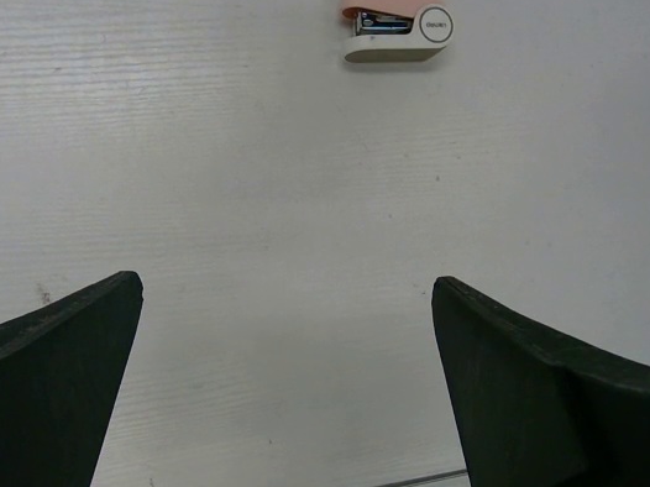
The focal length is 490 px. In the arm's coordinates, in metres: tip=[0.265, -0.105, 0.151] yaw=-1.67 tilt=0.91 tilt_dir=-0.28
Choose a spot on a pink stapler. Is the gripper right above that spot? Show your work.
Pink stapler: pixel (403, 24)
Where the gripper would land: (240, 258)
Error right in the image ≈ 0.091 m
Error up in the image ≈ 0.136 m
Image right, in the arm's axes = (cos(yaw), sin(yaw)) = (cos(-1.67), sin(-1.67)) = (-0.099, -0.995)
Image up, in the arm's axes = (-sin(yaw), cos(yaw)) = (0.995, -0.099)
Move = error right · image right + error up · image up = 0.091 · (-0.099, -0.995) + 0.136 · (0.995, -0.099) = (0.126, -0.104) m
Target = tip + move = (0.265, -0.105) + (0.126, -0.104) = (0.391, -0.209) m
Distance to move = √(0.126² + (-0.104)²) = 0.163 m
Lined up (within 0.02 m)? 0.163 ≥ 0.02, so no
